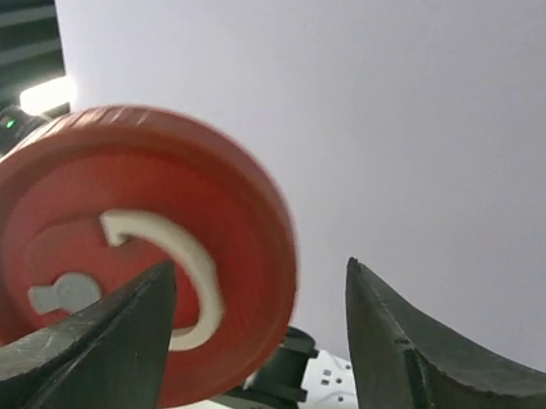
The spot at pixel <32, 355> closer than the spot at pixel <294, 69>? True or false? Answer: true
How far does the camera sit from the spot at pixel <497, 162>? Answer: Roughly 684 millimetres.
Give the depth of the spot at pixel <445, 280> relative to the camera. Answer: The spot at pixel <445, 280> sits about 791 millimetres away.
